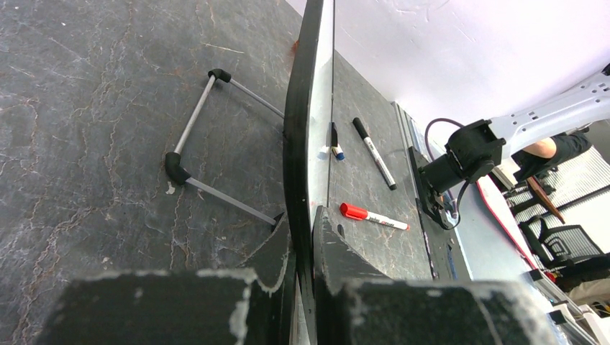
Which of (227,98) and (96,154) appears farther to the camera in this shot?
(227,98)

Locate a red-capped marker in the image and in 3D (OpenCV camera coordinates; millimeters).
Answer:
[374, 218], at (81, 56, 393)

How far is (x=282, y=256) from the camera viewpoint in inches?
3.53

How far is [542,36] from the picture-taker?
0.726m

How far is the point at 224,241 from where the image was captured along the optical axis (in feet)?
0.755

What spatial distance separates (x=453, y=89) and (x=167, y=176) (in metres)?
0.802

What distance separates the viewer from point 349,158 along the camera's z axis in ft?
1.487

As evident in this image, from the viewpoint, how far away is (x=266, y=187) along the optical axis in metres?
0.295

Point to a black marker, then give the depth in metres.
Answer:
(374, 153), 0.515 metres

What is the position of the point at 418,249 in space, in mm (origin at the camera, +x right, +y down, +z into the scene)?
(155, 109, 447)

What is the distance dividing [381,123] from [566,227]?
3.956m

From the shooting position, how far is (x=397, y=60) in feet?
2.553

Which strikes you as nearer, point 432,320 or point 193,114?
point 432,320

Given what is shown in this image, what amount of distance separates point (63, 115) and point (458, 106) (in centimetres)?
88.2

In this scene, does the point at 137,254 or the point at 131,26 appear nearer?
the point at 137,254

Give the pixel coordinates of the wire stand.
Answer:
(191, 122)

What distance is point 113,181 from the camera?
7.78 inches

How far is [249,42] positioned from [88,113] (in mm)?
279

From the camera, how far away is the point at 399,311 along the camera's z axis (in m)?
0.034

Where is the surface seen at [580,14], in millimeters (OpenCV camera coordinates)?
(606, -359, 693)
